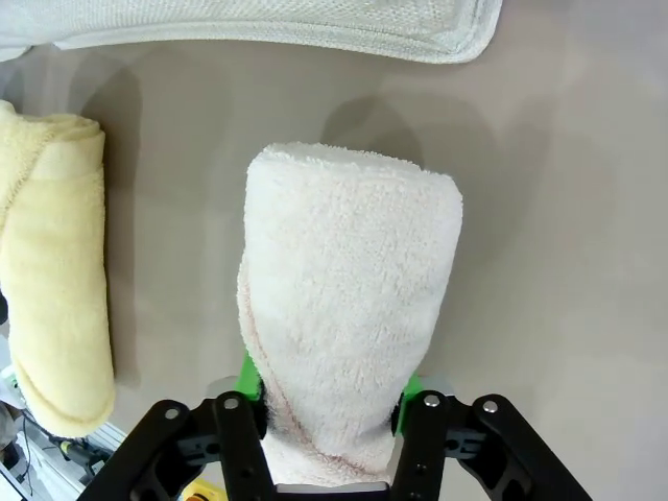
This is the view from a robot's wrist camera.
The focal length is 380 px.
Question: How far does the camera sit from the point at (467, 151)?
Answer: around 143 millimetres

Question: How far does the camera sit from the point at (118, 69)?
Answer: around 176 millimetres

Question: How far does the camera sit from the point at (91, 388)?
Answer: around 211 millimetres

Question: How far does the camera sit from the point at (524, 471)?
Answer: around 74 millimetres

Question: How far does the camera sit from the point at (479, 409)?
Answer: around 98 millimetres

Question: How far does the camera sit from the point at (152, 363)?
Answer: around 234 millimetres

